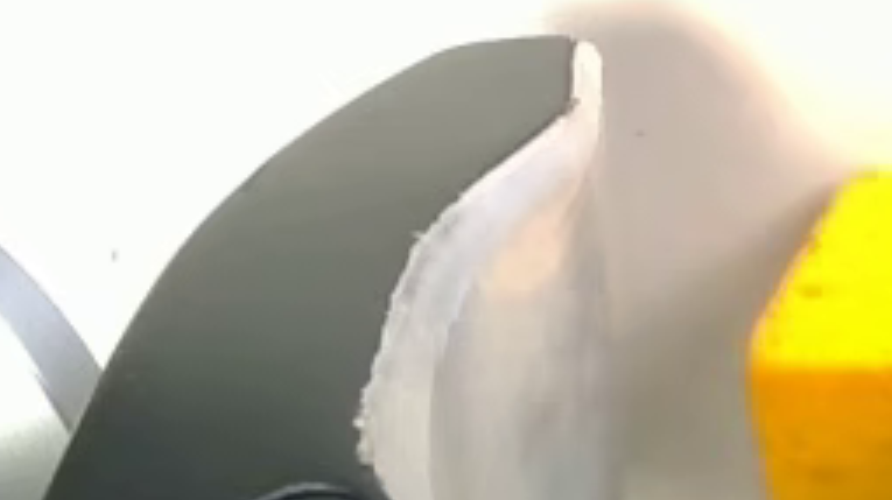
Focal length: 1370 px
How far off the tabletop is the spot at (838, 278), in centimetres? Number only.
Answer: 2.5
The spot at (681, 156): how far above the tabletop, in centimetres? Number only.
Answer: 0.0
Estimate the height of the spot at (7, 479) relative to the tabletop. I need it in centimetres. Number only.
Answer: 1.8
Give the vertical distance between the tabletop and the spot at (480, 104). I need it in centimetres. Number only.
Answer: 5.6
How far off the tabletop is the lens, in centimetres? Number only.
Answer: 13.7
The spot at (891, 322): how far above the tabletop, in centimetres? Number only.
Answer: 3.3
